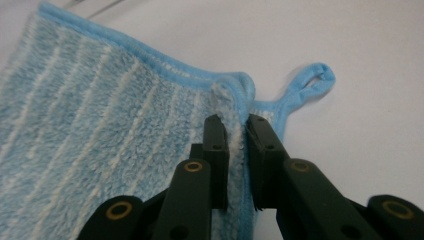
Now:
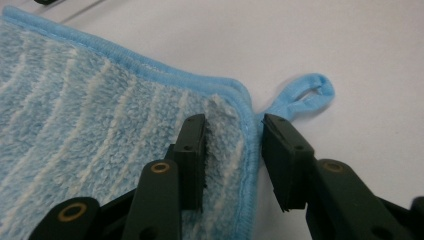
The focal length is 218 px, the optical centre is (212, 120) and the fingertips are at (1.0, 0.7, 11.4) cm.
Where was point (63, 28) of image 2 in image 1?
[97, 27]
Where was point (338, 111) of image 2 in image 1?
[340, 93]
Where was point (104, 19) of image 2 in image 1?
[125, 17]
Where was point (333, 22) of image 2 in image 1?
[336, 19]
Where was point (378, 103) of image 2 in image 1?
[373, 87]
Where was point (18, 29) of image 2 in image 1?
[54, 25]
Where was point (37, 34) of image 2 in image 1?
[73, 31]
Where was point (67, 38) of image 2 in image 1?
[101, 36]
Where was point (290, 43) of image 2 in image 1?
[300, 36]
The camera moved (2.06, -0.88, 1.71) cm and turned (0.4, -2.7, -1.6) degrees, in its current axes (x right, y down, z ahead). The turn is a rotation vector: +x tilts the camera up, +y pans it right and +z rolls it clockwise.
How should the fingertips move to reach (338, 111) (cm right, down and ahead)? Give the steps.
Match in image 1: (340, 93)
Lens distortion: small
Without the rotation = (340, 93) rotated by (-0.4, 2.7, 1.6) degrees = (355, 98)
Parallax in x = 355 − 338 = 17 px
Pixels from centre = 355 − 212 = 143 px
Depth = (focal length × move right − pixels from centre × move ahead) ÷ parallax = (218 × 2.06 − 143 × 1.71) ÷ 17 = (449.08 − 244.53) ÷ 17 = 204.55 ÷ 17 = 12.0 cm
Right of the camera = (x − centre x) × depth ÷ focal length = (338 − 212) × 12.0 ÷ 218 = 6.9 cm
Down from the camera = (y − centre y) × depth ÷ focal length = (111 − 120) × 12.0 ÷ 218 = -0.5 cm
From the fingertips = (right, down, depth) − fingertips = (6.9, -0.5, 12.0) − (1.0, 0.7, 11.4) = (5.9, -1.2, 0.6) cm
Between the fingers? no
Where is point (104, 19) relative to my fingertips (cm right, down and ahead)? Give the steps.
Match in image 1: (125, 17)
Lens distortion: small
Without the rotation = (125, 17) rotated by (-0.4, 2.7, 1.6) degrees = (140, 18)
Parallax in x = 140 − 104 = 36 px
Pixels from centre = 140 − 212 = -72 px
Depth = (focal length × move right − pixels from centre × move ahead) ÷ parallax = (218 × 2.06 − (-72) × 1.71) ÷ 36 = (449.08 − (-123.12)) ÷ 36 = 572.2 ÷ 36 = 15.9 cm
Right of the camera = (x − centre x) × depth ÷ focal length = (104 − 212) × 15.9 ÷ 218 = -7.9 cm
Down from the camera = (y − centre y) × depth ÷ focal length = (19 − 120) × 15.9 ÷ 218 = -7.4 cm
From the fingertips = (right, down, depth) − fingertips = (-7.9, -7.4, 15.9) − (1.0, 0.7, 11.4) = (-8.9, -8.1, 4.5) cm
Between the fingers? no
